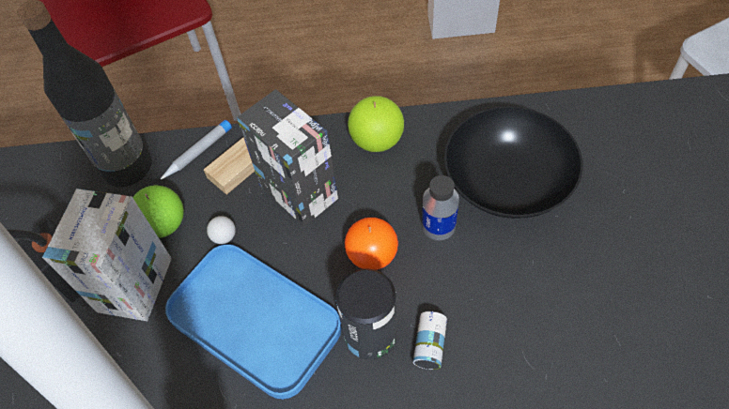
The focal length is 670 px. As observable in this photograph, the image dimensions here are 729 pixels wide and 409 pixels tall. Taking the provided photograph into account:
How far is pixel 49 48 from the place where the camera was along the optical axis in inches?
30.43

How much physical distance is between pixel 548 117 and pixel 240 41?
1741 mm

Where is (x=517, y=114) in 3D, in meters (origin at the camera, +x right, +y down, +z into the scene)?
(0.216, -0.127, 0.955)

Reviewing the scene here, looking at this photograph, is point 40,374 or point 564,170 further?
point 564,170

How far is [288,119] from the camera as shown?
827 millimetres

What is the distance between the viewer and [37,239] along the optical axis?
774 mm

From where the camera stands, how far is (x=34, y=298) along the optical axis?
0.338m

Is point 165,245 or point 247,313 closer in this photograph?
point 247,313

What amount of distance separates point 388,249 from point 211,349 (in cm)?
25.0

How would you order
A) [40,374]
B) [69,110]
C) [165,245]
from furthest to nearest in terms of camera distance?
[165,245] > [69,110] > [40,374]

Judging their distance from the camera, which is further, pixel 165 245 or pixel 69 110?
pixel 165 245

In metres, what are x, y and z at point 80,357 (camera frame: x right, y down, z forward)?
(-0.162, 0.088, 0.382)

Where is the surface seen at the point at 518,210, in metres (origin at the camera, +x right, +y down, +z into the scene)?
(0.207, 0.008, 0.908)

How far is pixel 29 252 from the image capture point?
81.6 centimetres

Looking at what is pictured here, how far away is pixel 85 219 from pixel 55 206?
239 millimetres

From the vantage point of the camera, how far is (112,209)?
2.518 feet

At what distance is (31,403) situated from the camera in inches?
31.98

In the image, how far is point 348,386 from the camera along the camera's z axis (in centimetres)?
80.4

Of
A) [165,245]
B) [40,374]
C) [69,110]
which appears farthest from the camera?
[165,245]

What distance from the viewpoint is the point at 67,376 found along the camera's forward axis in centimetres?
37.9

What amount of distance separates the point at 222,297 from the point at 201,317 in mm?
36

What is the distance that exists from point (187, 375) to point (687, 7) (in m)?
2.299

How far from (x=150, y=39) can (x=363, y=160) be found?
1.104 meters
